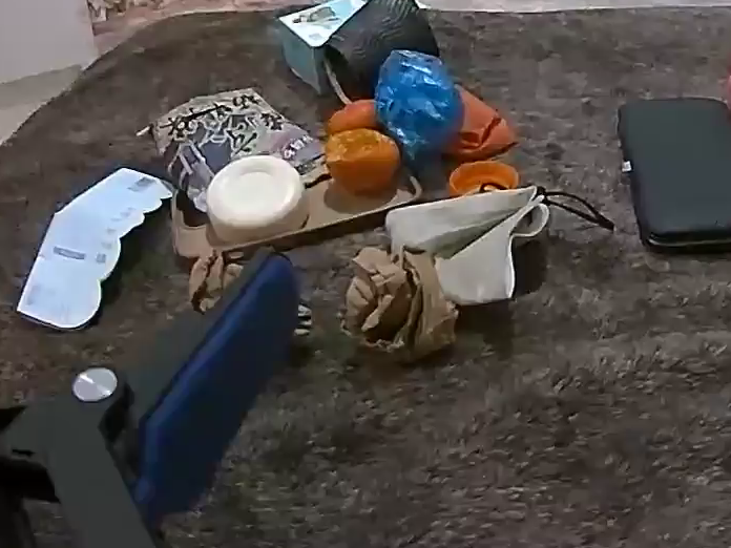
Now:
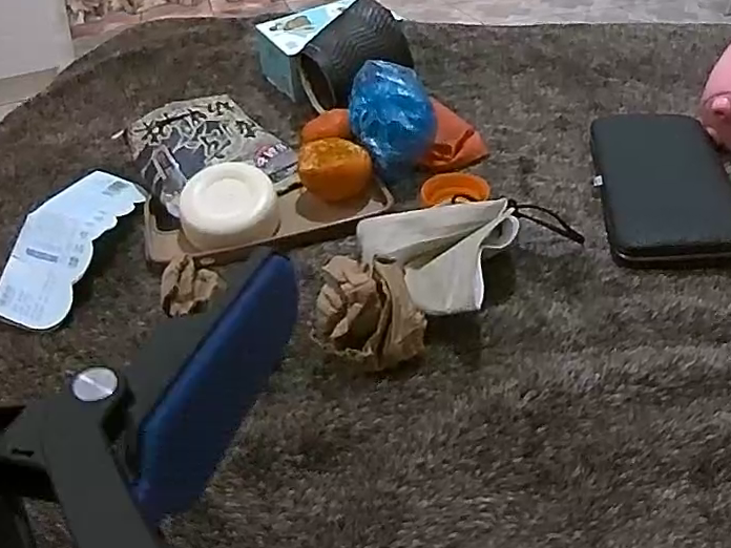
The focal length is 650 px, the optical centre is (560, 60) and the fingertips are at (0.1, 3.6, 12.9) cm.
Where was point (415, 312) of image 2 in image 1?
[446, 302]
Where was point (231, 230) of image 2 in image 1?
[259, 223]
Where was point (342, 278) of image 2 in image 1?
[373, 270]
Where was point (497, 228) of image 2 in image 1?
[527, 216]
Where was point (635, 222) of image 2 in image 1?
[665, 207]
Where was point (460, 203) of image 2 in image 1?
[489, 191]
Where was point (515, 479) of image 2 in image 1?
[547, 468]
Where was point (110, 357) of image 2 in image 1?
[134, 353]
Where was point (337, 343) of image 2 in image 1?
[369, 335]
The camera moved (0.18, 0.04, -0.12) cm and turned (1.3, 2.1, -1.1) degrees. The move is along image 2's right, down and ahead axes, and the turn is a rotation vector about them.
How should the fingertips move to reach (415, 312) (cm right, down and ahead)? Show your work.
Same point in image 1: (446, 302)
Lens distortion: too large to triangulate
Estimated depth: about 25.3 cm
Right of the camera: about -6.1 cm
Down from the camera: about 10.5 cm
Offset = (right, down, depth) - fingertips = (-6.1, 10.5, 25.3) - (0.1, 3.6, 12.9) = (-6.2, 6.9, 12.4) cm
Between the fingers? no
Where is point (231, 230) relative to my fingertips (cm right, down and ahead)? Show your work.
Same point in image 1: (259, 223)
Lens distortion: too large to triangulate
Estimated depth: about 30.5 cm
Right of the camera: about -17.5 cm
Down from the camera: about 9.0 cm
Offset = (right, down, depth) - fingertips = (-17.5, 9.0, 30.5) - (0.1, 3.6, 12.9) = (-17.6, 5.4, 17.6) cm
Between the fingers? no
